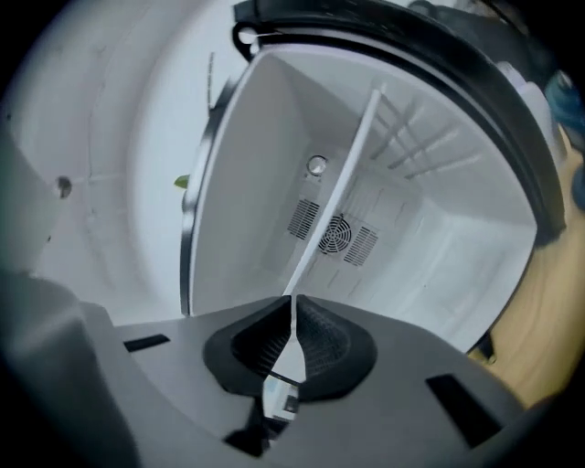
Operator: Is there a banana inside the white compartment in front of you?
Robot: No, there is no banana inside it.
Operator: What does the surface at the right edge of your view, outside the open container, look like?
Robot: A tan, wood-coloured surface
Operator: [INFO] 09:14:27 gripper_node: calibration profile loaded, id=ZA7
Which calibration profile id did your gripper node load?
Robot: ZA7
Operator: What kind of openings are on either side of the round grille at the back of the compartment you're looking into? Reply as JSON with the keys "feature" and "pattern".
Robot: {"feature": "vents", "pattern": "rows of parallel slots"}
Operator: Is the camera closer to the small round fitting located at (316, 165) than to the round fan grille located at (335, 233)? Yes or no?
Robot: yes
